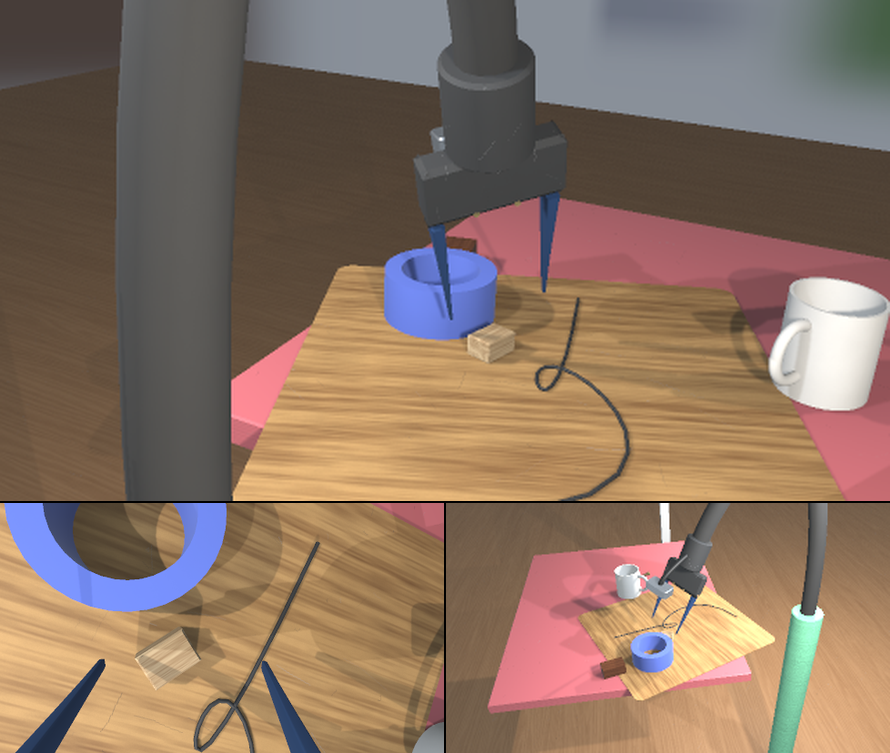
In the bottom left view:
The distance separating the block located at [168, 658] from the fingertips is 27mm.
